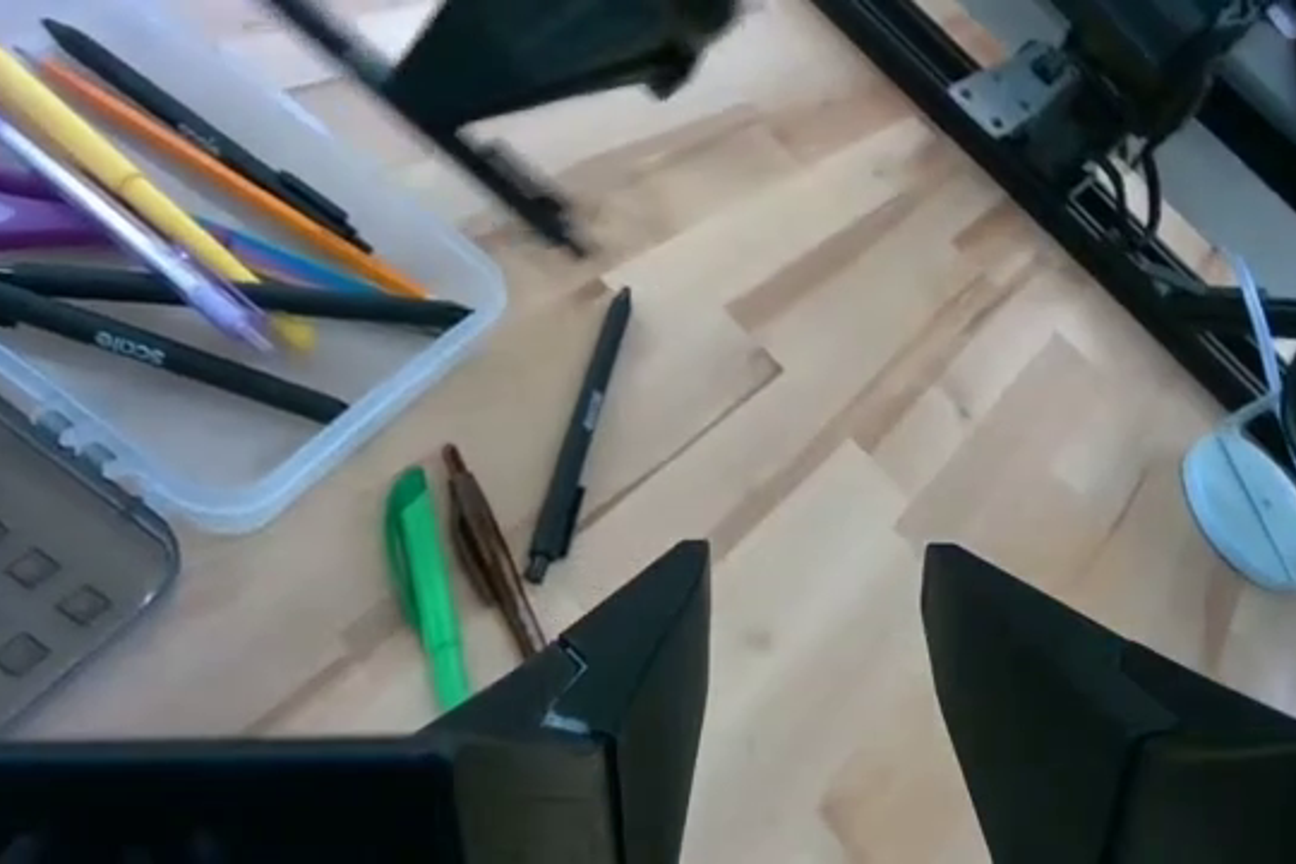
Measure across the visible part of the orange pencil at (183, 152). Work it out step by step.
True size ≈ 15.8 cm
Endpoints: (39, 63), (417, 297)
Size in the image = √((417 - 39)² + (297 - 63)²) = 445 px
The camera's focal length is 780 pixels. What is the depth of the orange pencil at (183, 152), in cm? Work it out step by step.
Distance = focal length · true size / size in the image = 780 · 15.8 / 445 = 27.7 cm
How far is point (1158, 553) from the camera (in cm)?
43.1
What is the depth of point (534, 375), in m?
0.32
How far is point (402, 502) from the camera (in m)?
0.26
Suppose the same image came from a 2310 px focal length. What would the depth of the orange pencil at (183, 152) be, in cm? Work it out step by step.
Distance = focal length · true size / size in the image = 2310 · 15.8 / 445 = 82.0 cm
